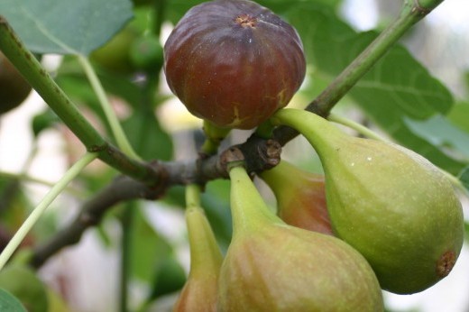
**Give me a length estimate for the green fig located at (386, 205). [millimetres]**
68 mm.

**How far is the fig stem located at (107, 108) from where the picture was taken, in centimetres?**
43.7 cm.

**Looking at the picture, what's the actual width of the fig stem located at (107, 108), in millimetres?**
4 mm.

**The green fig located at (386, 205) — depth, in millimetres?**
323 mm.

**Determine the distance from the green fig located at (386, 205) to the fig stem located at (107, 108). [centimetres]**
15.3 cm.

